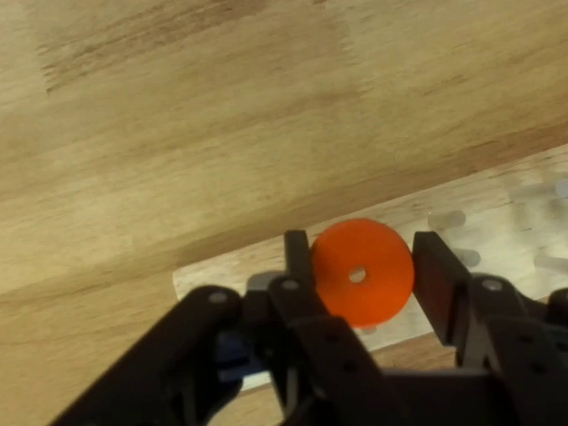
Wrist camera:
Q1. What's the z-distance of the surface at x=484, y=71 from the camera?
A1. Roughly 8.2 inches

Q2. How far is the surface at x=440, y=105 away from the surface at x=484, y=71?
A2. Roughly 0.9 inches

Q3. Find the distance between the surface at x=463, y=380 and the camera.
A3. Roughly 3.8 inches

Q4. For this image, determine the depth of the surface at x=194, y=219.
A4. Roughly 8.2 inches

Q5. What's the distance to the surface at x=440, y=105 from the camera position?
A5. Roughly 8.2 inches

Q6. The surface at x=102, y=274 to the surface at x=463, y=380, how far?
A6. Roughly 6.3 inches

